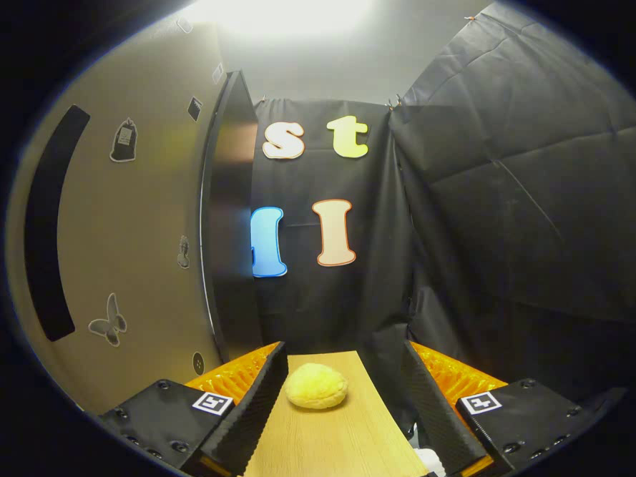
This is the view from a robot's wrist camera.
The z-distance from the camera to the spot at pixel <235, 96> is 411 mm.
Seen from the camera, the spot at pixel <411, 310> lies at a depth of 947 mm.
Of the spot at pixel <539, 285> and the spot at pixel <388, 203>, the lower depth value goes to the spot at pixel <539, 285>.
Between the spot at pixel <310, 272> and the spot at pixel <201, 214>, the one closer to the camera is the spot at pixel <201, 214>.
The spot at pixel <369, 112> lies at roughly 1073 mm from the camera.
